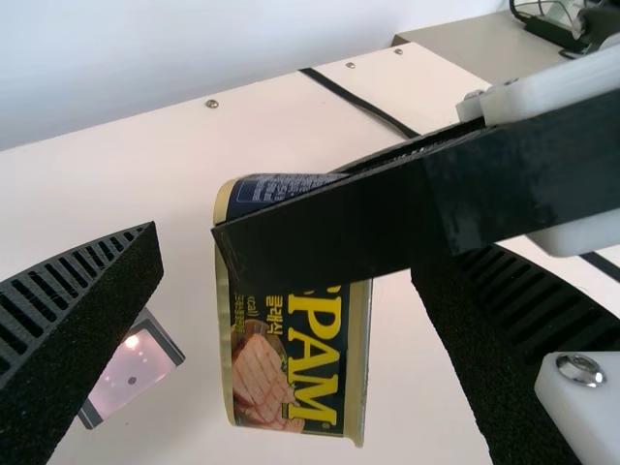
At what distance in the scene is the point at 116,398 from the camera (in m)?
0.217

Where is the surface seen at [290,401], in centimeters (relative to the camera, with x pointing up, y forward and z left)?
(-5.8, 12.6, 0.7)

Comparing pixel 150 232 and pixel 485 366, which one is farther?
pixel 150 232

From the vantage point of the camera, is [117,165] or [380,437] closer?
[380,437]

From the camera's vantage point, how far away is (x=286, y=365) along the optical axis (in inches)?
4.85

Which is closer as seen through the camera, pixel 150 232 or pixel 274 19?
pixel 150 232

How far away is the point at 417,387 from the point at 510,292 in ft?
0.665

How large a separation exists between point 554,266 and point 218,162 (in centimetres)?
33.7

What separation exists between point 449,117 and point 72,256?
0.514m

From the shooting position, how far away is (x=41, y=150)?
33.1cm

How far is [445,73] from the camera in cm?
62.2

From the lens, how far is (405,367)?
0.267m

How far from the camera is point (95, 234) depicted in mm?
285

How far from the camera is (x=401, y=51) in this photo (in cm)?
64.0

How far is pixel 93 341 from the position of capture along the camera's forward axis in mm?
89

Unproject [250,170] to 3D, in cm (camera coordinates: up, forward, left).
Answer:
(5.4, 36.5, 5.8)

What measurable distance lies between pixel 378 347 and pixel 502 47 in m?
0.777

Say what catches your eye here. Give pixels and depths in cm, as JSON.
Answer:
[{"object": "can", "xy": [294, 362], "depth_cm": 12.3}]
